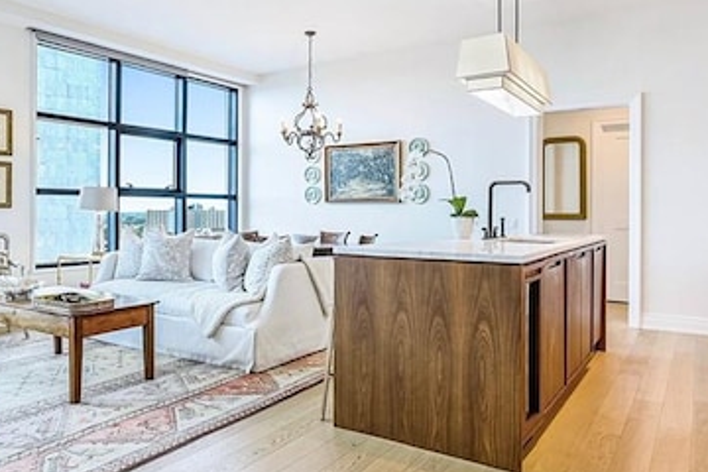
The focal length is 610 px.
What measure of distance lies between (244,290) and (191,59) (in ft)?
12.9

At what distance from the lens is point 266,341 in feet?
13.2

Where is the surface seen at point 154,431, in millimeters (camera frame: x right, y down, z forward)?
(-947, 921, 2847)

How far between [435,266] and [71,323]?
2.00m

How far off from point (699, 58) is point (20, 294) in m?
5.66

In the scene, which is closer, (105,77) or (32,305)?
(32,305)

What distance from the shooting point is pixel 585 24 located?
5.92 meters

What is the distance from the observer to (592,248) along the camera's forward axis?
4095 mm

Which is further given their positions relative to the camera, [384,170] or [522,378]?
[384,170]

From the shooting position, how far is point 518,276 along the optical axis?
257 cm

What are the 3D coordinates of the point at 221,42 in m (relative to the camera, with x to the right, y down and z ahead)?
(-1.49, -2.16, 6.66)

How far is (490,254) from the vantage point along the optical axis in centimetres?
261

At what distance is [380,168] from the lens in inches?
290

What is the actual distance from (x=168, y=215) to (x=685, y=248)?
17.7 ft

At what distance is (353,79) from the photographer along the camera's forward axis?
754 centimetres

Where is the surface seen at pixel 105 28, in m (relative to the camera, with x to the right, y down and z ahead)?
(-2.56, -2.13, 6.00)

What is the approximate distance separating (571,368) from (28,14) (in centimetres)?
529

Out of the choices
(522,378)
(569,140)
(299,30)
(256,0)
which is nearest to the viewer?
(522,378)

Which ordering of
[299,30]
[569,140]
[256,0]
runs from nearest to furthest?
1. [256,0]
2. [299,30]
3. [569,140]

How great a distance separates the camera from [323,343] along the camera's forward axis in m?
4.71

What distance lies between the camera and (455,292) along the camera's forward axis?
2.71 m

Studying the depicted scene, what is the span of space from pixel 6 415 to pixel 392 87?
552cm
